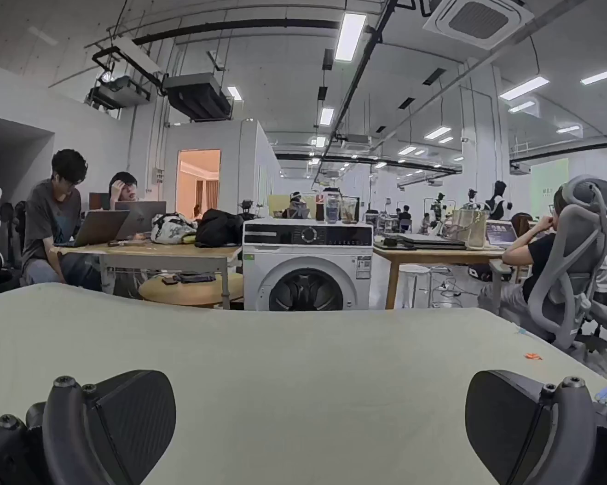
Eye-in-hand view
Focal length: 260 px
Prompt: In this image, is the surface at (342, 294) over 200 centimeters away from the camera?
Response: no

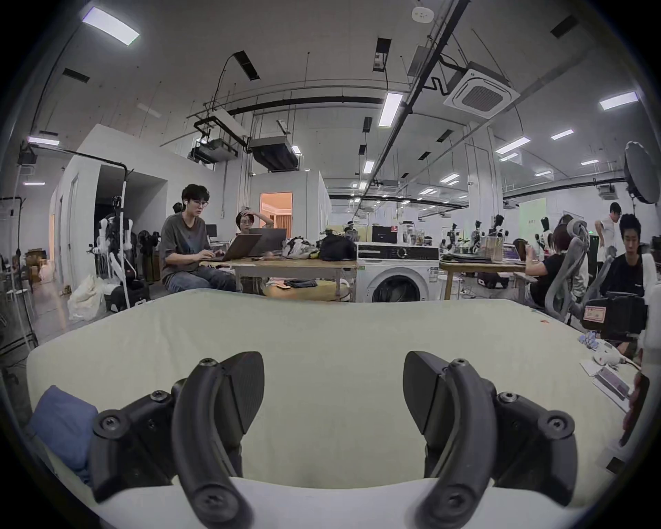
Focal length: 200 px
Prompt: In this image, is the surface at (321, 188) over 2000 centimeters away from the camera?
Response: no

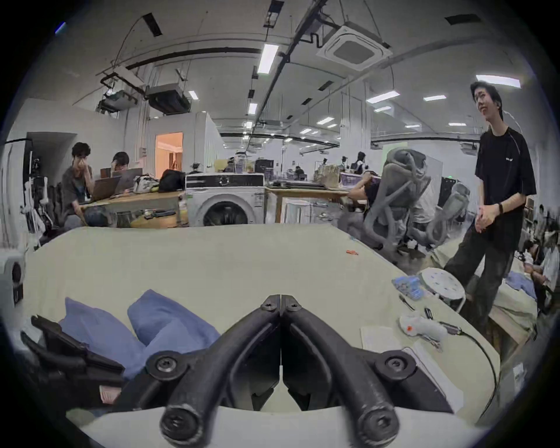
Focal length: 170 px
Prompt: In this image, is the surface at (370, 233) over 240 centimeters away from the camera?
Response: no

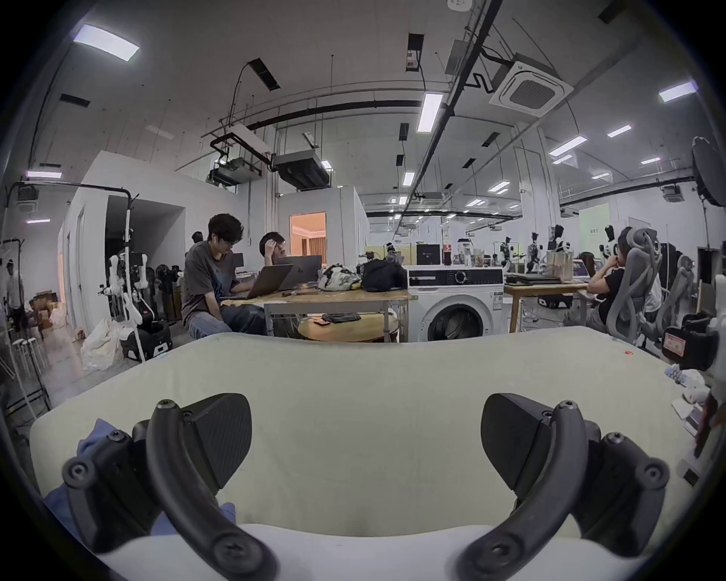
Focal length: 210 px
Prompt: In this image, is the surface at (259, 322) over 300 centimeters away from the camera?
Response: no

